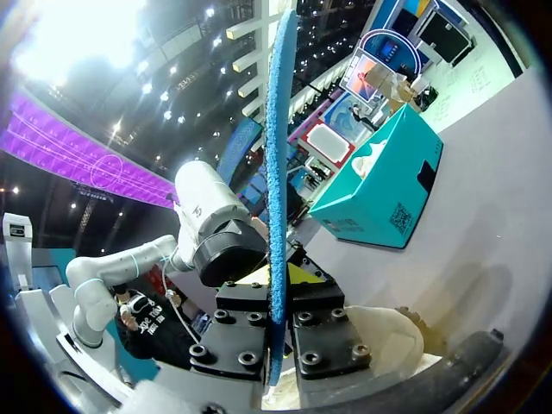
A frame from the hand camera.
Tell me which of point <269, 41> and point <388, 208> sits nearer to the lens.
point <388, 208>
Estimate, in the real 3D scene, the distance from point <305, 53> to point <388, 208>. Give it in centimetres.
952
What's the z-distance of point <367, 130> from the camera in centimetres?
691
